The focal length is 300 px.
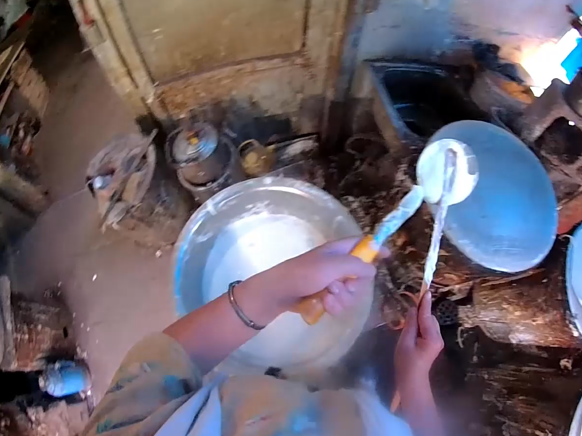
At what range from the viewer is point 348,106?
4.118 feet

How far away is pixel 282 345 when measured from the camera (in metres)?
0.77

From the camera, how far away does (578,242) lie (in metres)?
0.49

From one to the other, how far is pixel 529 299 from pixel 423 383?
21.16 inches

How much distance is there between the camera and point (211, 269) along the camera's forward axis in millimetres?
822

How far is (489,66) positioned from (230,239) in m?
1.08

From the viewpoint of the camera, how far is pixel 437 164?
0.39 meters

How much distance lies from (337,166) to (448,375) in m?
1.09

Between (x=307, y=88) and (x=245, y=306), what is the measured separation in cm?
102.8

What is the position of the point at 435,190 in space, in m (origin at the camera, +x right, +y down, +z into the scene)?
(0.201, -0.042, 0.387)

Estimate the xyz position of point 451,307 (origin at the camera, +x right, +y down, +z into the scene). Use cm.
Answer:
(58.5, 33.0, 96.1)

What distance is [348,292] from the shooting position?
0.30 m

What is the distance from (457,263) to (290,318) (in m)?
0.47

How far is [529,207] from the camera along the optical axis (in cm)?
50.2

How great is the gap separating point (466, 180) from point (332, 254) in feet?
0.82

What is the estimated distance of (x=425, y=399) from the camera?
0.34 m

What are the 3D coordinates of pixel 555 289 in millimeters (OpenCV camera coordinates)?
(632, 165, 504)

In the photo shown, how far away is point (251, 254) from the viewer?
84.3 cm
